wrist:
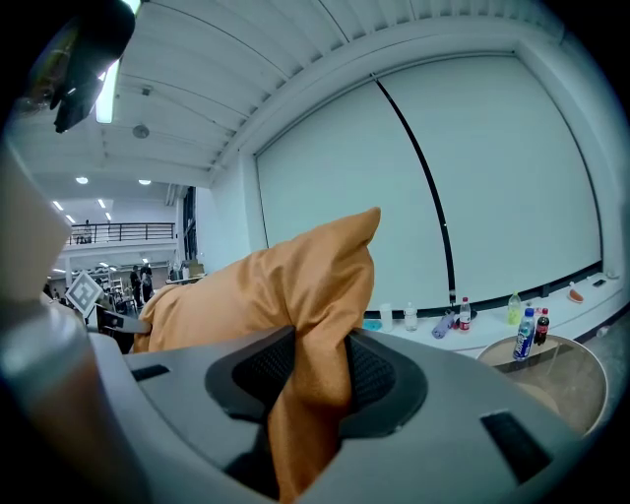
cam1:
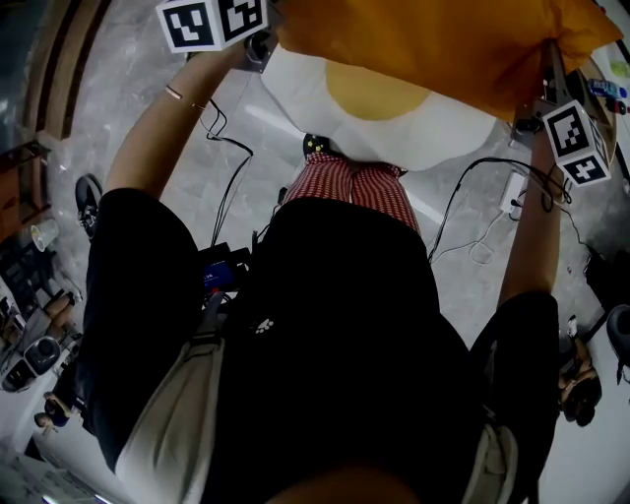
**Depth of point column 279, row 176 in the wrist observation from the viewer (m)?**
Around 1.59 meters

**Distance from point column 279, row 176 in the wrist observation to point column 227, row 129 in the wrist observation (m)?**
Around 1.15 meters

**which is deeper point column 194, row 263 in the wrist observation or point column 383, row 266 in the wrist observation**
Point column 194, row 263 in the wrist observation

